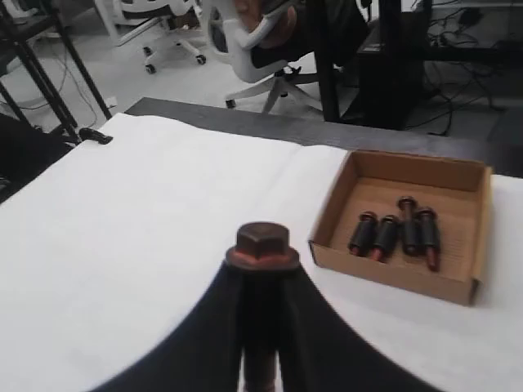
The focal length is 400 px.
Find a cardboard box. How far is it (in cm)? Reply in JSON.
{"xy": [373, 179], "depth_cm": 51.4}
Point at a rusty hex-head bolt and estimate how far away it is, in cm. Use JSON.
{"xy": [262, 248], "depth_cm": 10.9}
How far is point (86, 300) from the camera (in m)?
0.47
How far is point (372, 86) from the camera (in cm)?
164.2
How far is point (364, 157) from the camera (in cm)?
50.3
